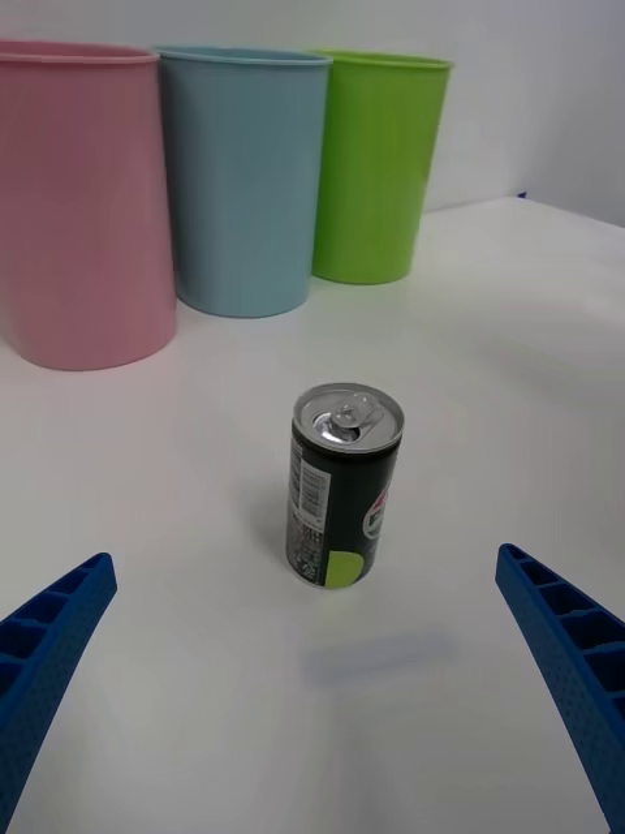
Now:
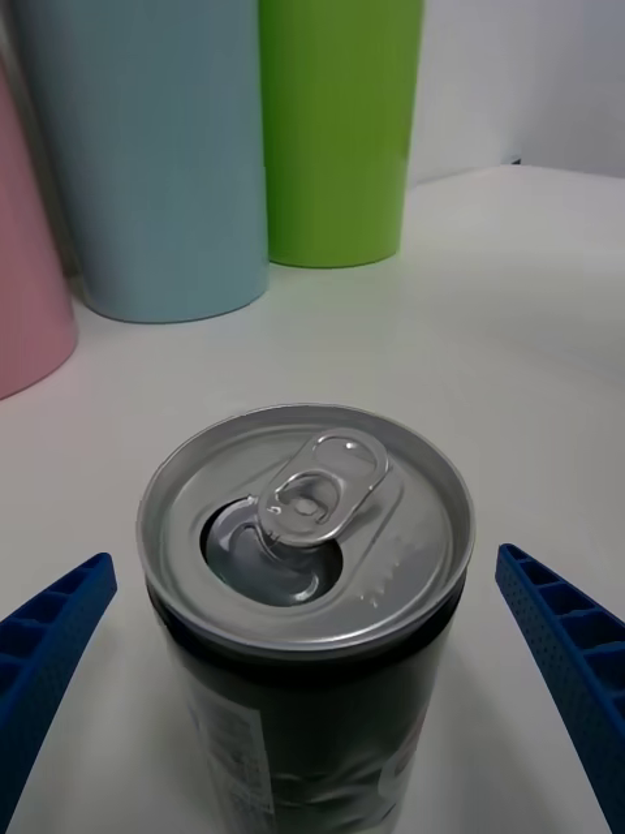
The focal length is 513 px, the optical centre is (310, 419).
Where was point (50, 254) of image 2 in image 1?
[172, 267]
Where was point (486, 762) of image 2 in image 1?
[412, 559]
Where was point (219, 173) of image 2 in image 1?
[288, 220]
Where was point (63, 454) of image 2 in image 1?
[183, 399]
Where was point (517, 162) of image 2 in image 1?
[523, 195]
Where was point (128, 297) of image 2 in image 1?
[214, 297]
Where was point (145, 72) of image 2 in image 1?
[251, 157]
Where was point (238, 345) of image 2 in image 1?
[290, 339]
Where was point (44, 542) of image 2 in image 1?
[183, 447]
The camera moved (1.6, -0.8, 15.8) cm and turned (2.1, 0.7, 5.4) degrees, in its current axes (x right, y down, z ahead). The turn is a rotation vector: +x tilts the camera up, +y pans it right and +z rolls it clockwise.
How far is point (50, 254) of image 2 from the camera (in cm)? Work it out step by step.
Match in image 1: (172, 267)
Lens distortion: small
With the camera's turn undone = (172, 267) rotated by (-2.1, -0.7, -5.4) degrees = (154, 301)
Disparity in x = 154 - 50 = 104 px
Pixels from centre = 154 - 310 = -156 px
Depth = (focal length × move right - pixels from centre × move ahead) / disparity = (513 × 1.6 - (-156) × 15.8) / 104 = (820.8 - (-2464.8)) / 104 = 3285.6 / 104 = 31.6 cm
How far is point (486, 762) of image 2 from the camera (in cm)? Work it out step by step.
Match in image 1: (412, 559)
Lens distortion: small
With the camera's turn undone = (412, 559) rotated by (-2.1, -0.7, -5.4) degrees = (420, 569)
Disparity in y = 569 - 762 = -193 px
Pixels from centre = 569 - 419 = 150 px
Depth = (focal length × move down - pixels from centre × move ahead) / disparity = (513 × (-0.8) - 150 × 15.8) / (-193) = (-410.4 - 2370) / (-193) = -2780.4 / (-193) = 14.4 cm
